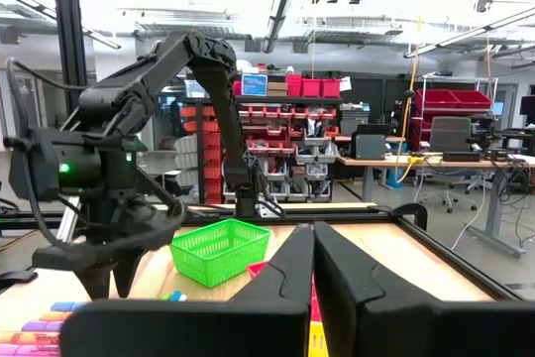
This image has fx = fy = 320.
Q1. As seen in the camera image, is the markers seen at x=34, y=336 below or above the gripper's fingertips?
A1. Below

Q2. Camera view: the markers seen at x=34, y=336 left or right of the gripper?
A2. Left

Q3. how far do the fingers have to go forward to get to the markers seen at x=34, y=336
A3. ~0.17 metres

